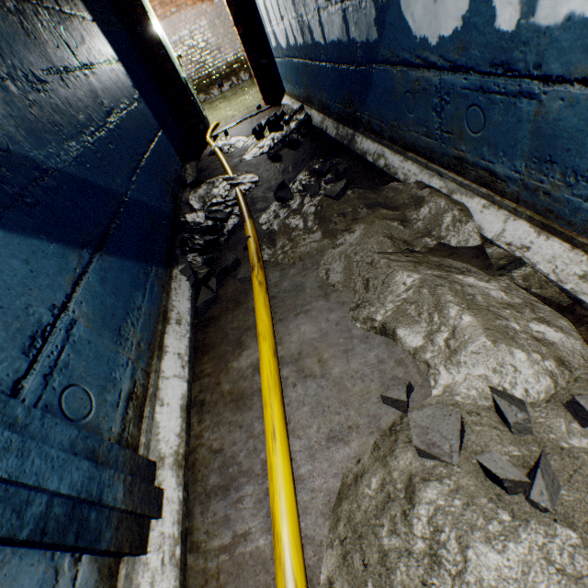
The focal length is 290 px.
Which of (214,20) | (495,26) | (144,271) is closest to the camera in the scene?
(495,26)

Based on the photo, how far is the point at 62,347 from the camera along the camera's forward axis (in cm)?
94

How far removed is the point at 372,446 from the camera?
0.94 metres

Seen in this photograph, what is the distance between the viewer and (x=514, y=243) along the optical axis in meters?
1.21

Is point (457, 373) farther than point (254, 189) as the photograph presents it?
No

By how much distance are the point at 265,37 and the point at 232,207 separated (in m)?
3.29

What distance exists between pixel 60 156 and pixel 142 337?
3.03 ft

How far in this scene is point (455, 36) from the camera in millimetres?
1124

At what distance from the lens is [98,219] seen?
4.72 feet

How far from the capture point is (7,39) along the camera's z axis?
1.38 m

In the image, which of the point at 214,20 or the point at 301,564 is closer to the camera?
the point at 301,564

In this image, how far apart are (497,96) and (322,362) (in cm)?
119

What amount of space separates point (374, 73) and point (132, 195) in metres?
1.70

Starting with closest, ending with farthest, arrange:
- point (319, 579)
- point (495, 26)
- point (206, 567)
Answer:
point (319, 579), point (206, 567), point (495, 26)

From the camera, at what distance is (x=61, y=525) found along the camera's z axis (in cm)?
69

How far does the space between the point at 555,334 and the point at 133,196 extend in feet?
7.41

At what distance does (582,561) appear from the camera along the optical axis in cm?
56

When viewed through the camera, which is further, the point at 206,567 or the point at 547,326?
the point at 547,326

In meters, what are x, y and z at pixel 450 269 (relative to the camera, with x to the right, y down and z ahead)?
(0.66, -0.10, 1.25)

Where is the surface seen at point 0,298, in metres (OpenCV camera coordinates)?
(-0.82, 0.01, 0.82)

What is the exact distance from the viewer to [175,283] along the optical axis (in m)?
1.87

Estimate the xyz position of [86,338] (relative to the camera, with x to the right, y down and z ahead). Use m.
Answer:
(-0.74, 0.16, 1.05)

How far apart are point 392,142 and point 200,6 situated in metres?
8.93
